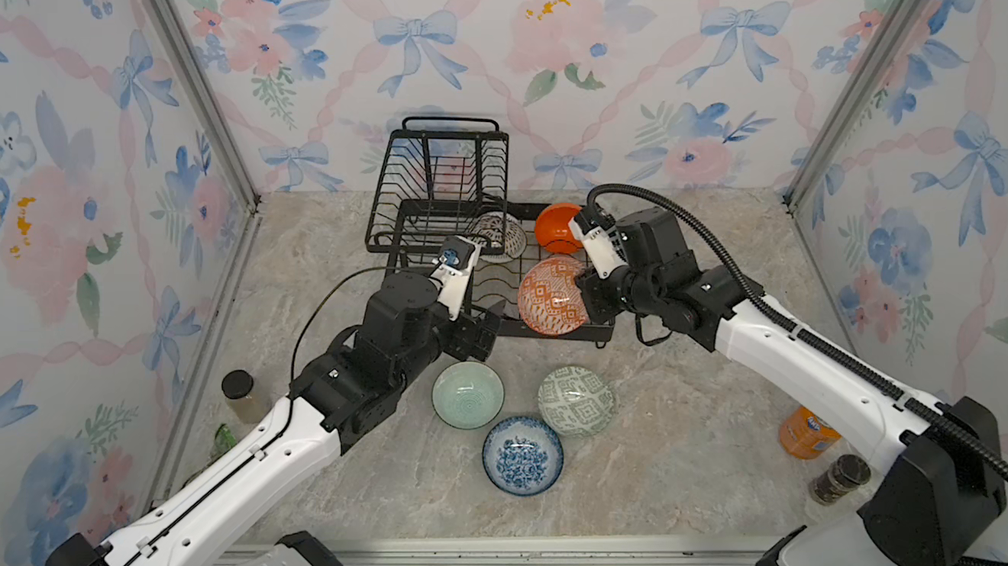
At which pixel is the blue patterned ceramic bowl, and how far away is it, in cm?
(523, 455), 87.1 cm
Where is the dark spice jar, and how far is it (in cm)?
(835, 483), 78.6 cm
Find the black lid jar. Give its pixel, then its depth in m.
(238, 385), 0.846 m
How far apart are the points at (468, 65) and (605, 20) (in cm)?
25.1
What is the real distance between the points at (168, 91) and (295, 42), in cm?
22.9
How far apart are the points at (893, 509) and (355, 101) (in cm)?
98.5
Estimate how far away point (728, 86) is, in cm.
106.9
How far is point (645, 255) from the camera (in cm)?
64.0
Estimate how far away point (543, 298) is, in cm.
84.9
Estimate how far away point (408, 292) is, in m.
0.554
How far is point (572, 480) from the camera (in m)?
0.860
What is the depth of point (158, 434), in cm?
93.3
